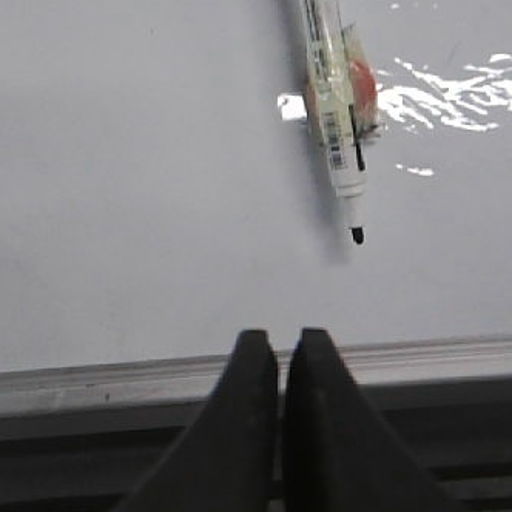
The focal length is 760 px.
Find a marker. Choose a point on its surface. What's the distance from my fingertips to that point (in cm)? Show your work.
Where the fingertips would meet: at (280, 384), depth ≈ 11.6 cm
Marker: at (332, 87), depth ≈ 29.8 cm
Ahead = object depth - fingertip depth = 29.8 - 11.6 = 18.2 cm
Right of the fingertips ≈ 2.0 cm
Down from the fingertips ≈ -6.5 cm
Straight-line distance = sqrt(ahead^2 + right^2 + down^2) = sqrt(18.2^2 + 2.0^2 + (-6.5)^2) = 19.4 cm
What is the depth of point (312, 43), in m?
0.298
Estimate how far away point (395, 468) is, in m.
0.078
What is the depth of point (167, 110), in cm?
31.8
